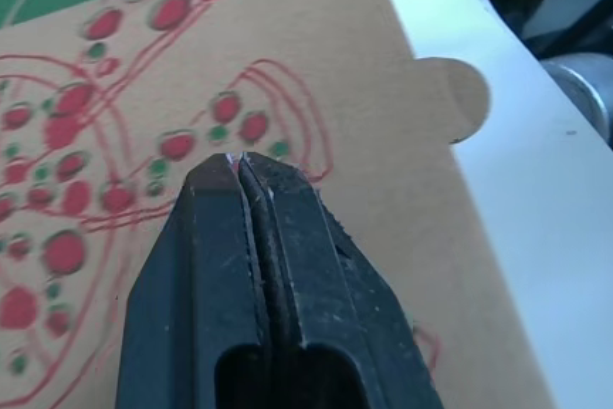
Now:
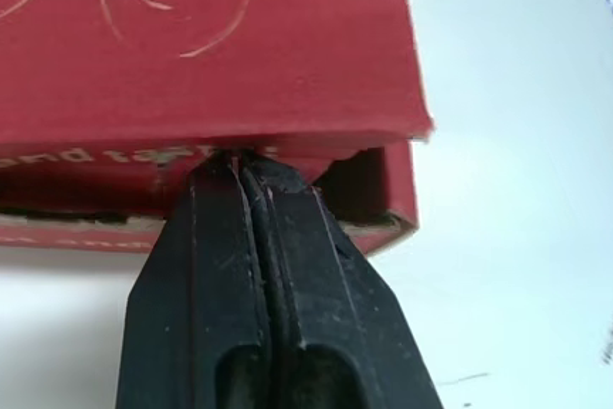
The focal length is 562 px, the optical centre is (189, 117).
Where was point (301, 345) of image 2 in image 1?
on the gripper
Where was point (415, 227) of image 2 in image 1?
out of view
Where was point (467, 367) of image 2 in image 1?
out of view
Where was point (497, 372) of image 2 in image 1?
out of view
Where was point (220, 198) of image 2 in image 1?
on the gripper
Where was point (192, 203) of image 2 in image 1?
on the gripper
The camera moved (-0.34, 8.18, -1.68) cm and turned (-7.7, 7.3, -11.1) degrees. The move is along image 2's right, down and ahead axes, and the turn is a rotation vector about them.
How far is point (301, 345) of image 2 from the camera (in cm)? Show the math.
Same point in image 1: it moves with the camera, so can't triangulate
Depth: about 5.7 cm
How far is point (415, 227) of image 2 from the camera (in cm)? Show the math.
Same point in image 1: out of view, so can't triangulate
Depth: about 9.9 cm
